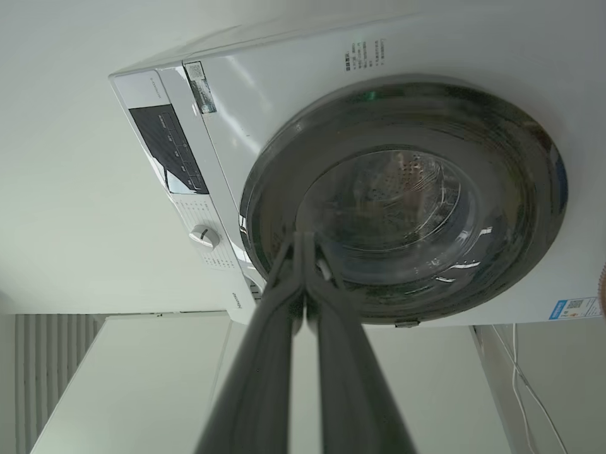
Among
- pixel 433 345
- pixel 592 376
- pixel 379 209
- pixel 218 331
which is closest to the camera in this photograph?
pixel 379 209

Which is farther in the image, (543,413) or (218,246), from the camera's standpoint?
(543,413)

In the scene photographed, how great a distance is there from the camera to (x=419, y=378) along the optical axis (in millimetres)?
1285

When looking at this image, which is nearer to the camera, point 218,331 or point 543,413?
point 543,413

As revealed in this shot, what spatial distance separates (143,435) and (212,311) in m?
0.614

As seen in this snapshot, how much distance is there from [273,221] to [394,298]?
305mm

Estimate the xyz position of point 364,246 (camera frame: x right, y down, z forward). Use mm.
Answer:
(120, 37, 613)

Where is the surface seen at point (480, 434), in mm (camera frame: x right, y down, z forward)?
(635, 746, 1098)

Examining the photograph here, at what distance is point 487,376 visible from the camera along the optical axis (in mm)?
1247

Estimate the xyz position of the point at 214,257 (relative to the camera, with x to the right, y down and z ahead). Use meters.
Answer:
(-0.179, 0.061, 0.623)

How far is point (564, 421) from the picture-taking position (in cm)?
86.0

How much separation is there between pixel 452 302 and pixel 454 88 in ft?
1.331

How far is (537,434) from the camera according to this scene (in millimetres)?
1015

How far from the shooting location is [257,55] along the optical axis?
37.3 cm

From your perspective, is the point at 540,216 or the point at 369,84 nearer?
the point at 369,84

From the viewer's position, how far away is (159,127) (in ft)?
1.515

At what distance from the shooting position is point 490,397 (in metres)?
1.183

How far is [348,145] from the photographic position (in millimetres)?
409

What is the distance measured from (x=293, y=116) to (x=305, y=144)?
0.171ft

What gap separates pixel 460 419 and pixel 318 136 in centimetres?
125.7

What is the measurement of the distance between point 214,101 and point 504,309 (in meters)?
0.671

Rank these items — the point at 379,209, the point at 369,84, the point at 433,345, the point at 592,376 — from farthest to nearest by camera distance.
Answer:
the point at 433,345
the point at 592,376
the point at 379,209
the point at 369,84

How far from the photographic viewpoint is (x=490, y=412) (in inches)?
45.03
